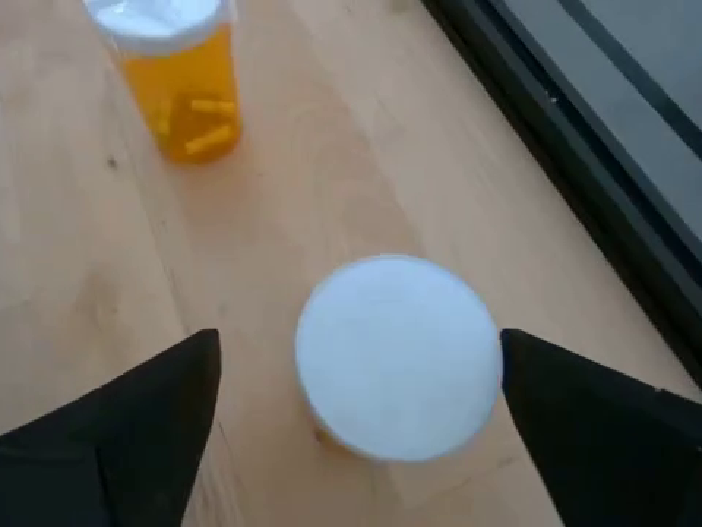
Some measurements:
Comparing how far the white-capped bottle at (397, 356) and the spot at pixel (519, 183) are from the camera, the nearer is the white-capped bottle at (397, 356).
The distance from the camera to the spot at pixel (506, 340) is 106 mm.
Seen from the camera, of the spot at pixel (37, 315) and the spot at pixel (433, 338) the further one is the spot at pixel (37, 315).
